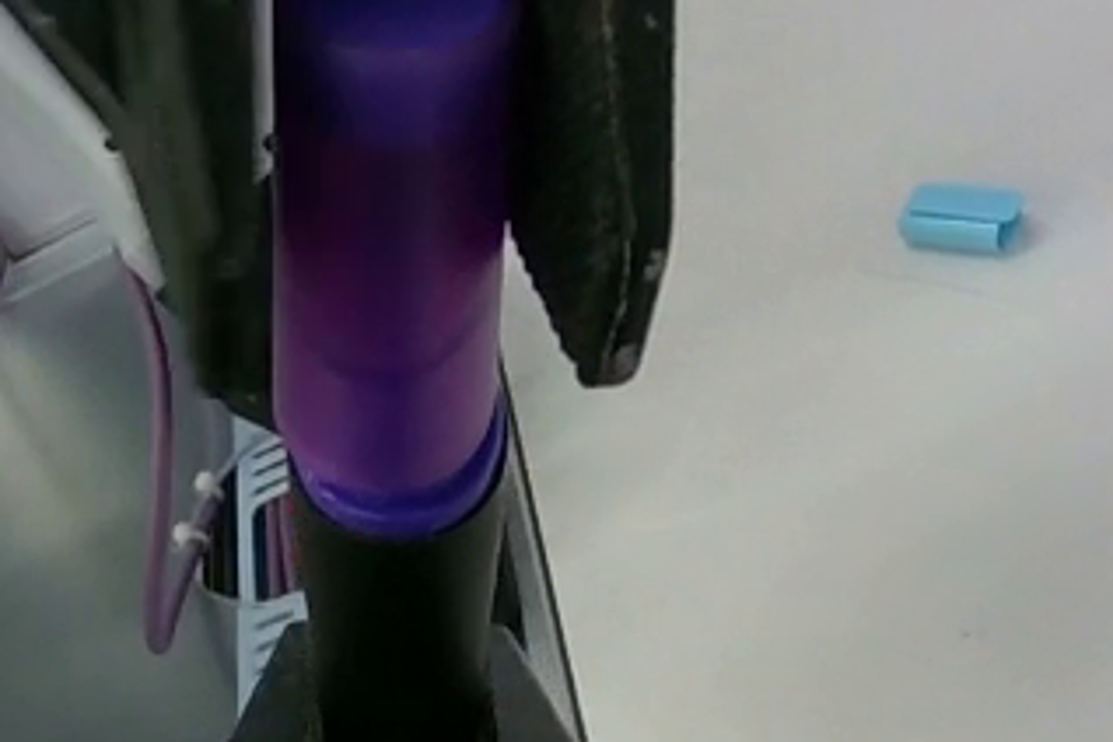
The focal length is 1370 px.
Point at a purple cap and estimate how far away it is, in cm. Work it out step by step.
Location: (390, 12)
Opposite edges: (278, 229), (502, 229)
Size in the image = 502 - 278 = 224 px
Actual size ≈ 1.4 cm
Distance = focal length × actual size / size in the image = 1370 × 1.4 / 224 = 8.6 cm
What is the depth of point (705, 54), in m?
0.653
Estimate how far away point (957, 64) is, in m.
0.571
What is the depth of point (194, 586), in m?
0.586
